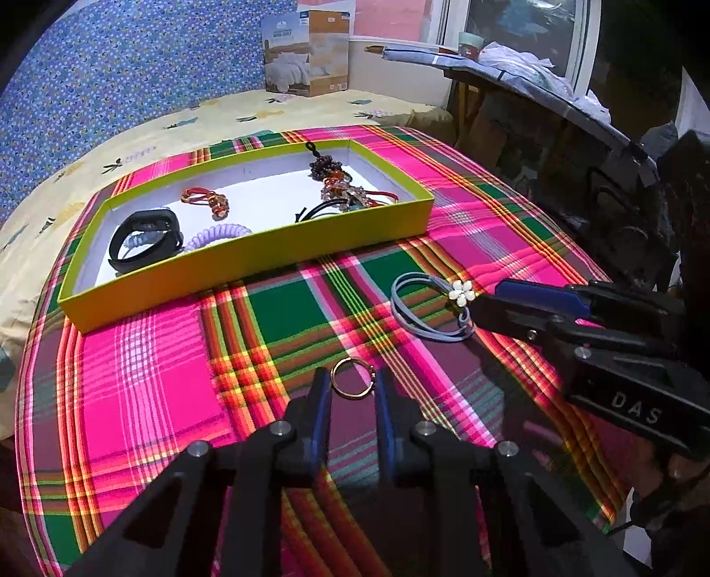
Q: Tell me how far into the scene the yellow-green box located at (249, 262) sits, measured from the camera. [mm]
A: roughly 153 mm
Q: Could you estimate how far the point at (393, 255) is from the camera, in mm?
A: roughly 189 mm
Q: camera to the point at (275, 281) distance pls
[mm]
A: roughly 164 mm
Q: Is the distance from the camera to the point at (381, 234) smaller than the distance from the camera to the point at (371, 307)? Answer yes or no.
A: no
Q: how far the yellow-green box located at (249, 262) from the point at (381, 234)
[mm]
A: roughly 91 mm
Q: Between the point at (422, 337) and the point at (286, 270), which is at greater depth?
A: the point at (286, 270)
